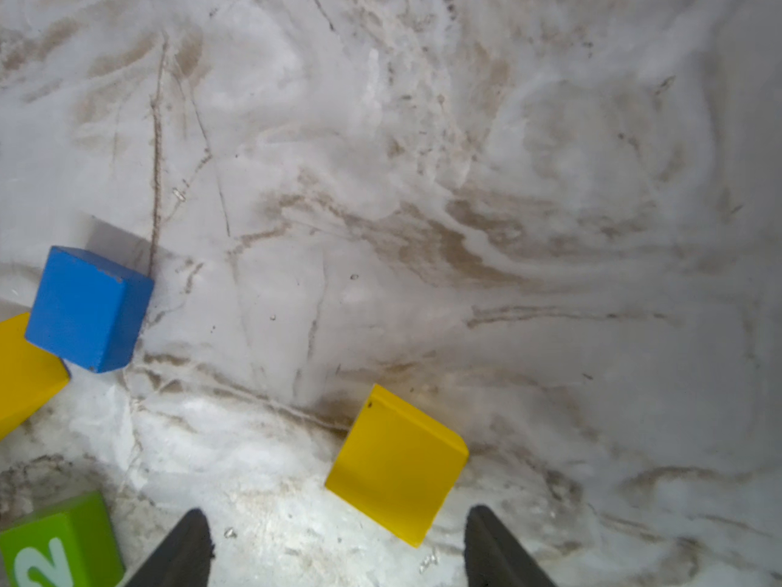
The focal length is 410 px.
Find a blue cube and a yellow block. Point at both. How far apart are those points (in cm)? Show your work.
Blue cube: at (89, 308), depth ≈ 12.8 cm
Yellow block: at (401, 460), depth ≈ 11.3 cm
Difference in the image plane ≈ 10.3 cm
Depth difference = 12.8 - 11.3 = 1.5 cm
Straight-line distance = √(difference in the image plane² + depth difference²) = √(10.3² + 1.5²) = 10.4 cm
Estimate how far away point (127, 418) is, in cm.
14.3
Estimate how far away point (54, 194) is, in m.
0.15
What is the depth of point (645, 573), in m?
0.12
